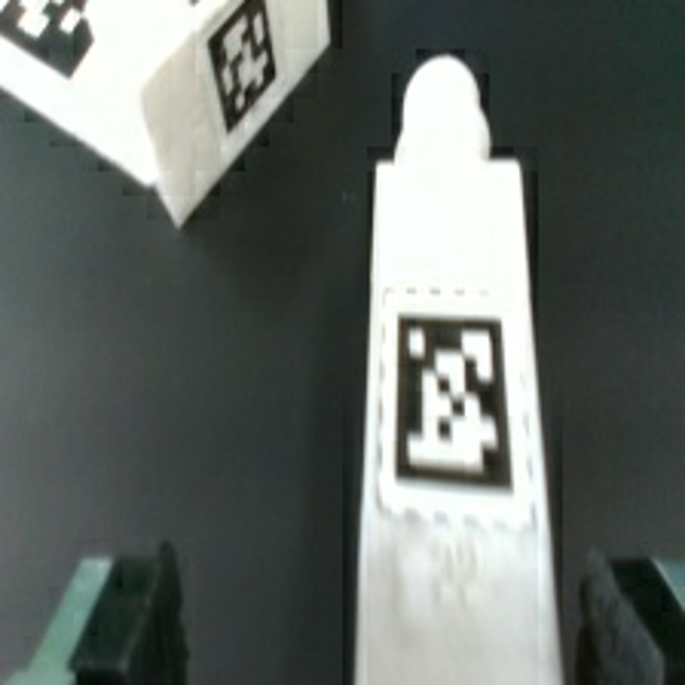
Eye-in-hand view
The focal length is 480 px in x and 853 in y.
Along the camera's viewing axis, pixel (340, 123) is 6.2 inches out.
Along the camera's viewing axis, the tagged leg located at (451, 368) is 3.5 inches out.
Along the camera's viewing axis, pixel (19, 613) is 4.5 inches out.
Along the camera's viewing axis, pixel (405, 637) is 2.9 inches out.
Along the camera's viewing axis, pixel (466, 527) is 3.1 inches out.
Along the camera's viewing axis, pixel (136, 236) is 5.8 inches out.
